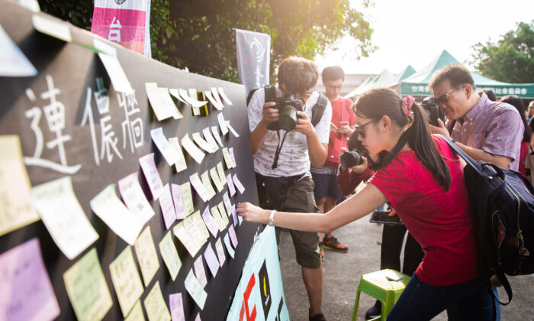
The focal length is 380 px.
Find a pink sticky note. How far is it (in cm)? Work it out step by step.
Position in the image: (167, 206)
Edge pixels: (165, 184), (168, 228)
Span in pixels = sqrt((168 - 165)^2 + (228 - 184)^2) = 44 px
True span: about 7.4 cm
Distance = focal length * true span / span in pixels = 380 * 7.4 / 44 = 63.9 cm
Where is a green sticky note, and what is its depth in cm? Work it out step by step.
Position in the image: (126, 280)
Edge pixels: (123, 251), (127, 314)
Span in pixels = sqrt((127 - 123)^2 + (314 - 251)^2) = 63 px
True span: about 8.8 cm
Distance = focal length * true span / span in pixels = 380 * 8.8 / 63 = 53.1 cm
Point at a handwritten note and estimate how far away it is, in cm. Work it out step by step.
Position in the image: (64, 216)
Edge pixels: (46, 183), (82, 251)
Span in pixels = sqrt((82 - 46)^2 + (251 - 183)^2) = 77 px
True span: about 8.9 cm
Distance = focal length * true span / span in pixels = 380 * 8.9 / 77 = 43.9 cm
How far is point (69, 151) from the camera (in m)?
0.46
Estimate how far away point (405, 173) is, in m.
0.89
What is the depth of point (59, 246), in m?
0.43
